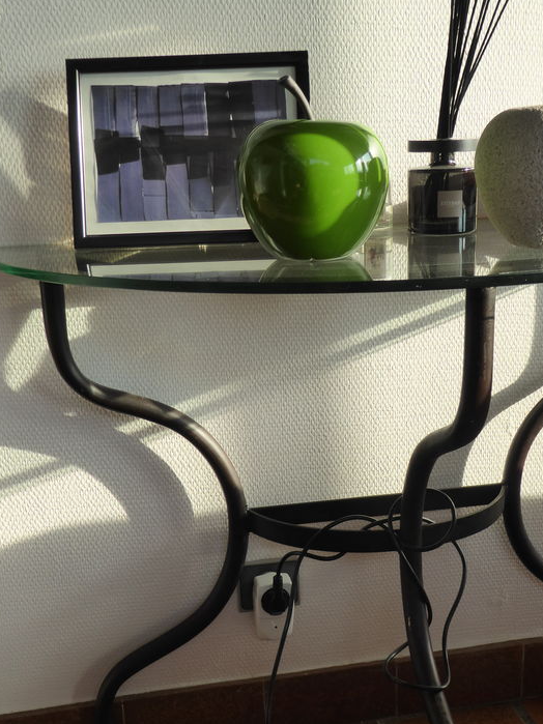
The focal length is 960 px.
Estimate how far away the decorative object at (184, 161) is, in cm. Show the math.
Edge pixels: (67, 95), (310, 95)
True size ≈ 28.2 cm
Size in pixels = 310 − 67 = 243 px
Distance from the camera = focal length × true size ÷ size in pixels = 960 × 28.2 ÷ 243 = 111.4 cm
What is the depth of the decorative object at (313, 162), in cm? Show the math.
Edge pixels: (292, 77), (292, 260)
True size ≈ 18.0 cm
Size in pixels = 260 − 77 = 183 px
Distance from the camera = focal length × true size ÷ size in pixels = 960 × 18.0 ÷ 183 = 94.4 cm
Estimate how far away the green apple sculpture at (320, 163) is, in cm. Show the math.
Edge pixels: (289, 76), (289, 259)
True size ≈ 18.0 cm
Size in pixels = 259 − 76 = 183 px
Distance from the camera = focal length × true size ÷ size in pixels = 960 × 18.0 ÷ 183 = 94.4 cm
